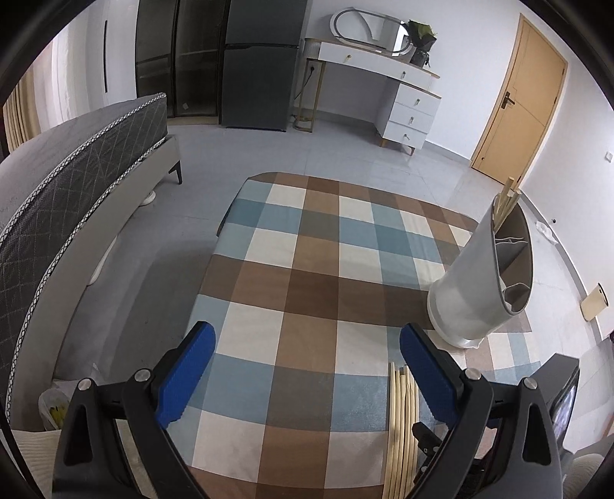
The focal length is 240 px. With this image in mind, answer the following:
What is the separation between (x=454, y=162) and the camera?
1.873 m

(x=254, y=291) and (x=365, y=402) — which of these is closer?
(x=365, y=402)

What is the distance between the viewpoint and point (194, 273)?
663 mm

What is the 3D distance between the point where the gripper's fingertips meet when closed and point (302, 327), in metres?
0.126

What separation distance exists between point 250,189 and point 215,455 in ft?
1.283

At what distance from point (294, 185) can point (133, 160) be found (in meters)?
0.601

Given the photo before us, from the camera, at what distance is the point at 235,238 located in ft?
1.039

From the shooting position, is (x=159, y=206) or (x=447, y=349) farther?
(x=159, y=206)

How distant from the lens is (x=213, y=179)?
985mm

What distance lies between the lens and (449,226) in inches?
16.98

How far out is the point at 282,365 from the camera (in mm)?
220

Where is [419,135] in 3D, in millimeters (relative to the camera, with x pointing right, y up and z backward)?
(833, 930, -1422)

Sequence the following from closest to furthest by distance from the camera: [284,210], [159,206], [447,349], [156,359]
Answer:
[447,349] < [284,210] < [156,359] < [159,206]

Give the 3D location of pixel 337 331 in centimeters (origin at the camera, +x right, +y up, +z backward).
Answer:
(3.5, -7.7, -25.4)

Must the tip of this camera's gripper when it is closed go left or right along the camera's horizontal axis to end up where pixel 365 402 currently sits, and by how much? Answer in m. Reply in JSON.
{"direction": "right", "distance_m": 0.061}

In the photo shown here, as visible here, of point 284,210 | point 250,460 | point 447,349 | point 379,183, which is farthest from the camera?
point 379,183

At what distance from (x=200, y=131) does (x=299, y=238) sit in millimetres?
1532

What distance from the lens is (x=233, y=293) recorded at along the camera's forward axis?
0.263m

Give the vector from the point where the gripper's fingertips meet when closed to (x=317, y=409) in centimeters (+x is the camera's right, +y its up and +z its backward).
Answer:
(1.1, -10.7, -6.5)

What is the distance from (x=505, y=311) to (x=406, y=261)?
182 mm

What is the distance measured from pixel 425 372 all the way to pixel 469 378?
0.020m

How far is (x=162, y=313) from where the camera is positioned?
0.563 m

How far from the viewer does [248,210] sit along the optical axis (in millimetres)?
358

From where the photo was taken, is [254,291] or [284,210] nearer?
[254,291]

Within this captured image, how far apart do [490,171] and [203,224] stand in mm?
2812

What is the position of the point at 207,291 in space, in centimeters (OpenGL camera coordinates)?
(-11.6, -3.4, -25.8)

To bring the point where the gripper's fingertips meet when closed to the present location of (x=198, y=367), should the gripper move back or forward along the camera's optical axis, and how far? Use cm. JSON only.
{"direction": "back", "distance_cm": 4.3}
